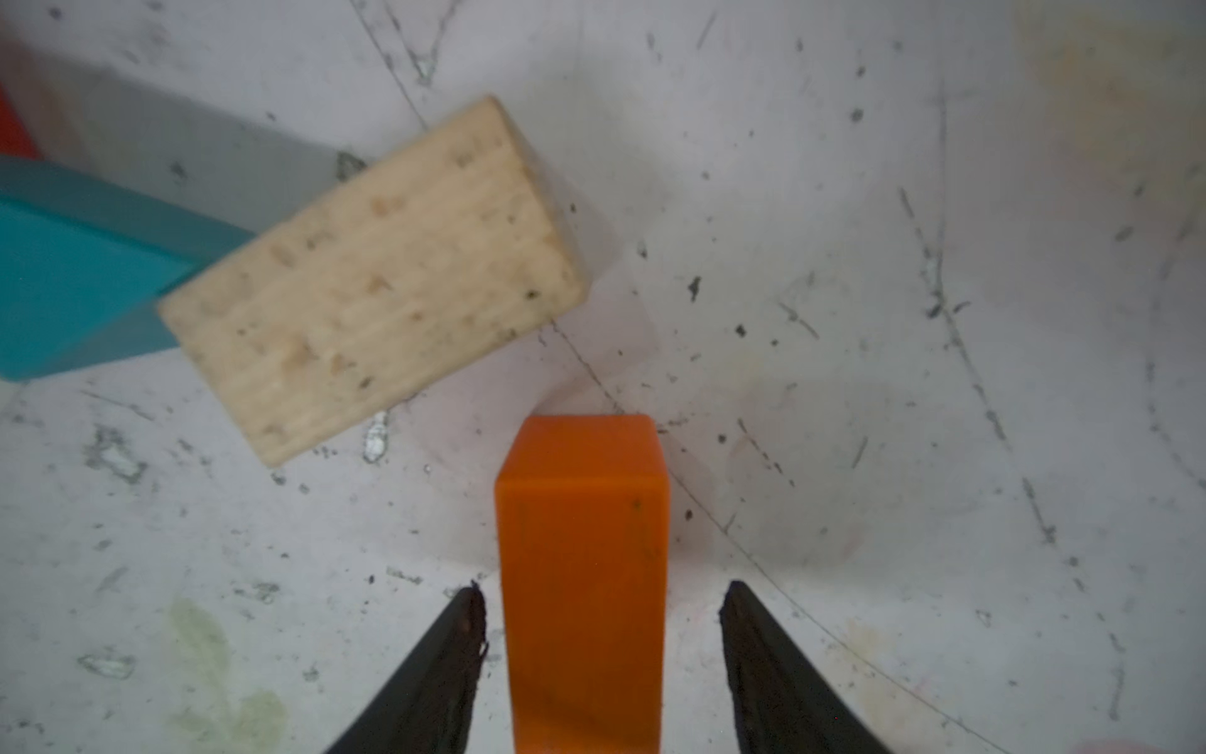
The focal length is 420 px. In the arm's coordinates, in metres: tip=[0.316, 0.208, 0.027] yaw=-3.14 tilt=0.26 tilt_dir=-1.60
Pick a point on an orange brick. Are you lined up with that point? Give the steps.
Orange brick: pixel (582, 554)
Where the gripper would land: (599, 612)
Gap right in the image ≈ -0.004 m
Gap up in the image ≈ 0.025 m
Image right, in the arm's axes = (cos(yaw), sin(yaw)) = (cos(-3.14), sin(-3.14)) = (-1.000, -0.002)
Image up, in the arm's axes = (-sin(yaw), cos(yaw)) = (0.002, -1.000)
Move = gap right × image right + gap up × image up = -0.004 × (-1.000, -0.002) + 0.025 × (0.002, -1.000) = (0.004, -0.025) m
Goal = tip + move = (0.316, 0.208) + (0.004, -0.025) = (0.320, 0.183) m
Length of the move = √(0.004² + (-0.025)²) = 0.025 m
Lined up (within 0.02 m)? 0.025 ≥ 0.02, so no
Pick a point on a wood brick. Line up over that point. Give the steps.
Wood brick: pixel (372, 281)
Where the gripper would land: (599, 612)
Gap right in the image ≈ -0.034 m
Gap up in the image ≈ 0.068 m
Image right, in the arm's axes = (cos(yaw), sin(yaw)) = (cos(-3.14), sin(-3.14)) = (-1.000, -0.002)
Image up, in the arm's axes = (-sin(yaw), cos(yaw)) = (0.002, -1.000)
Move = gap right × image right + gap up × image up = -0.034 × (-1.000, -0.002) + 0.068 × (0.002, -1.000) = (0.034, -0.068) m
Goal = tip + move = (0.316, 0.208) + (0.034, -0.068) = (0.350, 0.140) m
Length of the move = √(0.034² + (-0.068)²) = 0.076 m
Lined up before the move (within 0.02 m)? 0.076 ≥ 0.02, so no
